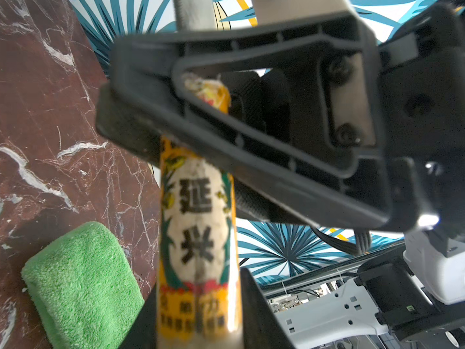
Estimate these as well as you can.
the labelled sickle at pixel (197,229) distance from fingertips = 2.0 inches
